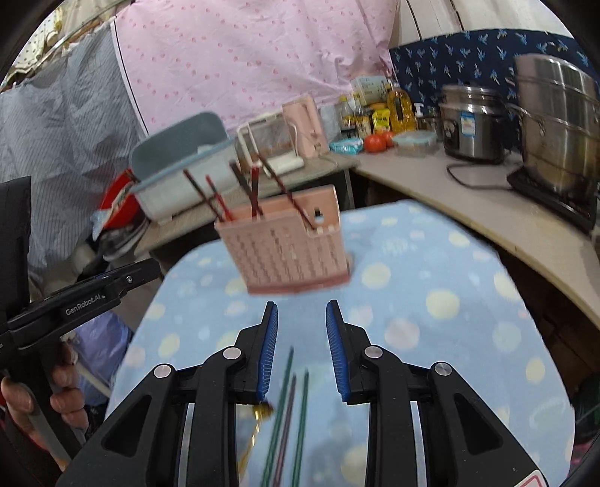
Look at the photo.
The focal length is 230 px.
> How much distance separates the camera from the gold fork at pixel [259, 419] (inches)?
8.8
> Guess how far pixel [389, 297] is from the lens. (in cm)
32.8
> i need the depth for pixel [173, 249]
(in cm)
75.1
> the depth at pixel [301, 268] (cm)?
36.4
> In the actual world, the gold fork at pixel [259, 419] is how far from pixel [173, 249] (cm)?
70.1
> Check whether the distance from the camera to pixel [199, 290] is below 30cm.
No
